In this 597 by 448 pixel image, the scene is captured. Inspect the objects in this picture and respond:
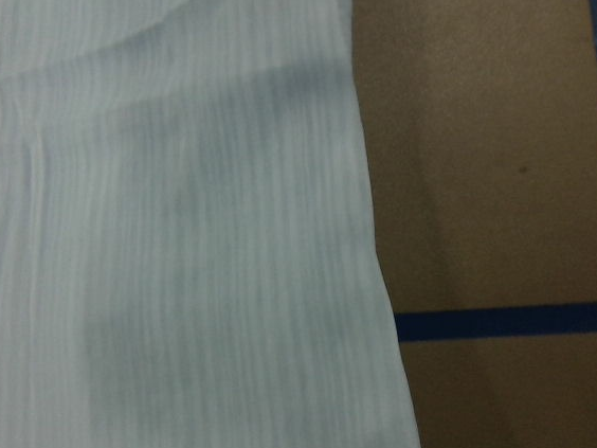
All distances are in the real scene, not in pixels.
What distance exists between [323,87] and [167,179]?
6.8cm

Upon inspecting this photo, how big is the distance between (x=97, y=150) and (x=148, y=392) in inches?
3.76

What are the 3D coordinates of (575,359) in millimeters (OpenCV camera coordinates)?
(91, 45, 159)

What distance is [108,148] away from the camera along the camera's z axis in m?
0.196

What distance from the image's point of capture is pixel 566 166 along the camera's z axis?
0.166 m

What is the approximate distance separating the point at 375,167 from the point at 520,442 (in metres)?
0.105

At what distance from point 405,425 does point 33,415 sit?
0.139 meters

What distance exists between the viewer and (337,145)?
0.172 m

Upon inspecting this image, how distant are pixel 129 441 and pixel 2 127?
0.137 m

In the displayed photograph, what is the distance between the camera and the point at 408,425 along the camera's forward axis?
162mm

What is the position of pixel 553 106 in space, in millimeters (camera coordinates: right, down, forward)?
(89, -41, 169)

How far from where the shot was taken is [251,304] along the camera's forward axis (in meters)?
0.174

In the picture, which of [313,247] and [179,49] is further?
[179,49]

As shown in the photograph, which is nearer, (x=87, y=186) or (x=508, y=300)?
(x=508, y=300)

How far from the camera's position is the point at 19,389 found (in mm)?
191

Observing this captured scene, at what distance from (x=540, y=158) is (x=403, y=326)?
0.075 meters

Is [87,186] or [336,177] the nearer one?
[336,177]

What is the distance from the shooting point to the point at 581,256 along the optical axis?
0.532ft

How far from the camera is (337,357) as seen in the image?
0.169m

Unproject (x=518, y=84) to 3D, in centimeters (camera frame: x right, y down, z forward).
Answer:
(7.8, -5.0, 17.2)

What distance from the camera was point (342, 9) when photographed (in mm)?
179
